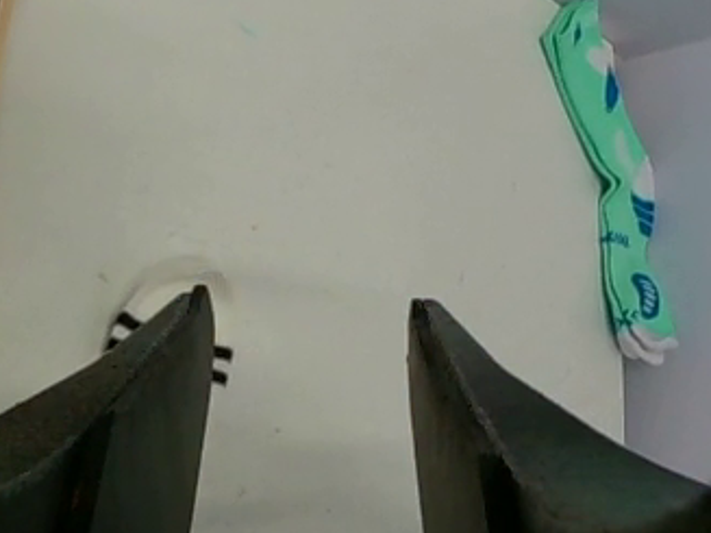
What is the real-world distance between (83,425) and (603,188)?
833 mm

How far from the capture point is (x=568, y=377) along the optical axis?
2.564ft

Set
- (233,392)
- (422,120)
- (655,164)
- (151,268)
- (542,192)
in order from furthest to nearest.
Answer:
(655,164)
(542,192)
(422,120)
(233,392)
(151,268)

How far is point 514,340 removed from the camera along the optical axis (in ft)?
2.356

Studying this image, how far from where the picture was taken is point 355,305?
0.569 metres

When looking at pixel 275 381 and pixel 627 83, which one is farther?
pixel 627 83

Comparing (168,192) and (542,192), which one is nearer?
(168,192)

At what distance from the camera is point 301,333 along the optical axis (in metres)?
0.528

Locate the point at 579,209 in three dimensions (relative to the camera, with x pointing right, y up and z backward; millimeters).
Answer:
(216, 55, -824)

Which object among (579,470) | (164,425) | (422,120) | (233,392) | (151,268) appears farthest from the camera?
(422,120)

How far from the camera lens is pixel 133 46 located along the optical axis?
1.464 ft

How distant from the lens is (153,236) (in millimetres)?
450

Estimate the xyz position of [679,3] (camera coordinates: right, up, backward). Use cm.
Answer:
(31.7, 25.7, -81.9)

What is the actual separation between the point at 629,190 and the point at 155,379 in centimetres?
83.3

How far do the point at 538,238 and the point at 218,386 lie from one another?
1.253 feet

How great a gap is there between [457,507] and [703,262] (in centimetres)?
85.7

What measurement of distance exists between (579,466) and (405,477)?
0.534 m

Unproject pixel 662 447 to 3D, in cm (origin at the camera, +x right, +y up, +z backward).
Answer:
(31.0, -18.2, -87.7)

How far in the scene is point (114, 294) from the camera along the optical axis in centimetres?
42.9

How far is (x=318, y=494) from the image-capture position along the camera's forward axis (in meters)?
0.531

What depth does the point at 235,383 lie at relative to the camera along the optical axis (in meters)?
0.486

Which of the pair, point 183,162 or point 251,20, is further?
point 251,20

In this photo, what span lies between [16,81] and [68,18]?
0.046 m
